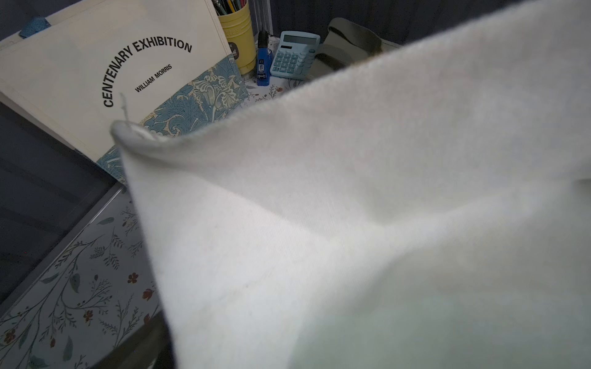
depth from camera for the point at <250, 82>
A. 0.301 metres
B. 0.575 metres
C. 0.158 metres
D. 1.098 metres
B. 0.575 metres
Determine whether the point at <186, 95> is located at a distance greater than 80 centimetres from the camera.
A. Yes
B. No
B. No
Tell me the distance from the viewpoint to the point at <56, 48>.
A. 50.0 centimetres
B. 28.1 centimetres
B. 28.1 centimetres
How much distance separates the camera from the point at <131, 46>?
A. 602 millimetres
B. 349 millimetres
B. 349 millimetres
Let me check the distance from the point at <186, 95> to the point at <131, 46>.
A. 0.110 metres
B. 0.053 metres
A. 0.110 metres
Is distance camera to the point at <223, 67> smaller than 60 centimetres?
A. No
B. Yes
B. Yes
